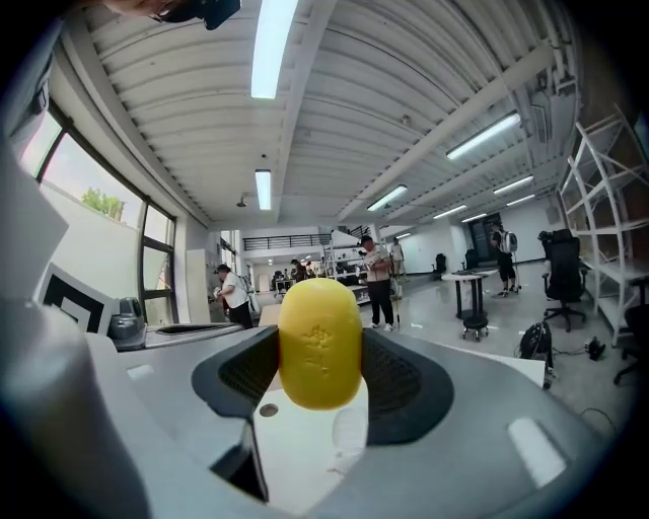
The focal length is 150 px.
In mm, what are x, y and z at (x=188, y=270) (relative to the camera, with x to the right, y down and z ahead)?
(-2412, 266, 2227)

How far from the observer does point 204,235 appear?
3097 millimetres

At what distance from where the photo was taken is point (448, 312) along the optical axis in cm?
215.2

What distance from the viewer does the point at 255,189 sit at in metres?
2.443

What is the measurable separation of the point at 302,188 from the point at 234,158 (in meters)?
1.292

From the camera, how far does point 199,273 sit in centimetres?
228.3

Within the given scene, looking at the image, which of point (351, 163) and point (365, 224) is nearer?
point (351, 163)

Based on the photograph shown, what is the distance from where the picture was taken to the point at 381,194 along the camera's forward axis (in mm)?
3245

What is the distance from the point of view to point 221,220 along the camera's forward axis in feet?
11.177

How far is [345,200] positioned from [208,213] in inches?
122.77

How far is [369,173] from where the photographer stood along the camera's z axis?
2.438 m

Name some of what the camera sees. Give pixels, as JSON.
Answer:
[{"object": "soap", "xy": [347, 431]}]

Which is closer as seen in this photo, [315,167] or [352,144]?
[352,144]

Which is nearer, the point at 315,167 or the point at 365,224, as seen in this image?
the point at 315,167

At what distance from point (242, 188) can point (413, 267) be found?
5.291 m

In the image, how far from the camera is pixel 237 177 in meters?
2.048

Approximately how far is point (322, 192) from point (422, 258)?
3.929 meters

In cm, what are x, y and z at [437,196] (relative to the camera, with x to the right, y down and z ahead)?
(274.4, -142.2, 306.4)
